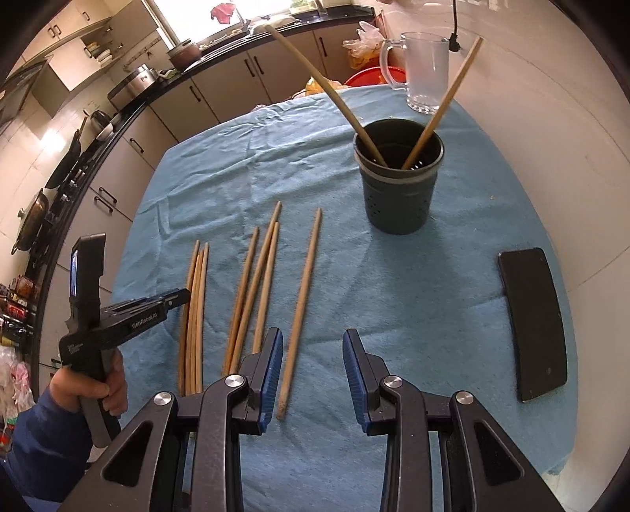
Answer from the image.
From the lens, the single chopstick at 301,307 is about 243 mm away.
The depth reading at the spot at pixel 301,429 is 194 mm.
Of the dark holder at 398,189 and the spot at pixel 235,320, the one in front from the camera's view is the dark holder at 398,189.
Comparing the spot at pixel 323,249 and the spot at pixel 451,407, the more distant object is the spot at pixel 323,249.
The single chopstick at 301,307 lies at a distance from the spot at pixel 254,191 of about 194 mm.
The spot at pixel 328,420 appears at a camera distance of 193 mm.
